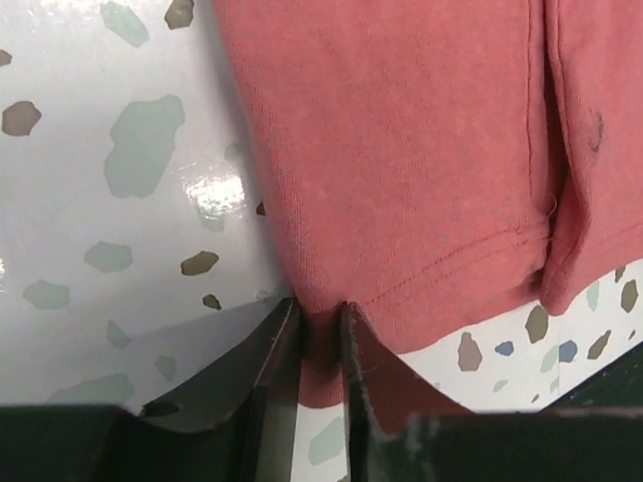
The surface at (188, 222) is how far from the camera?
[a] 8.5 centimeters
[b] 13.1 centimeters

[b] 13.1 centimeters

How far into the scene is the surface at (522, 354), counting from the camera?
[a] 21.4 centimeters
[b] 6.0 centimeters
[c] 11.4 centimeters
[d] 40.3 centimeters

[a] 21.4 centimeters

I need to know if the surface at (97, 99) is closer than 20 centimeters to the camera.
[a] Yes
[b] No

[a] Yes

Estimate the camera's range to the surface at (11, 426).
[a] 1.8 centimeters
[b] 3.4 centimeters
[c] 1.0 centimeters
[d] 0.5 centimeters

[b] 3.4 centimeters

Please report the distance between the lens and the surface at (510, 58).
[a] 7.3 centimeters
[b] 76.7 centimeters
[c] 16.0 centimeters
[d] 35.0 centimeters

[c] 16.0 centimeters

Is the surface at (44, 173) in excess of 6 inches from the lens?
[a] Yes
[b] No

[b] No

